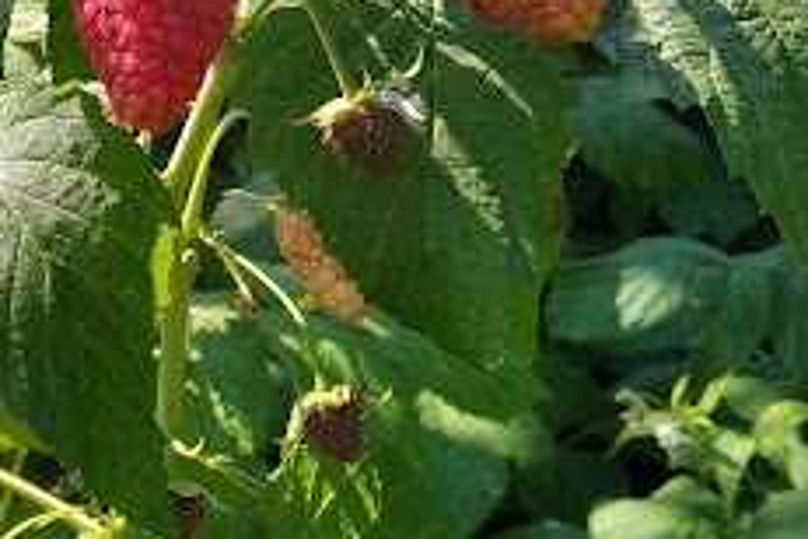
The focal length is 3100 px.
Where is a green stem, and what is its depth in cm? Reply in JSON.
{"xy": [187, 239], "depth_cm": 42.3}
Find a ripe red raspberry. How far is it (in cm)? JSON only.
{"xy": [152, 22], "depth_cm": 36.4}
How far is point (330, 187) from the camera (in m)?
0.38
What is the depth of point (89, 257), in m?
0.38
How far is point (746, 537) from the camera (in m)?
0.61
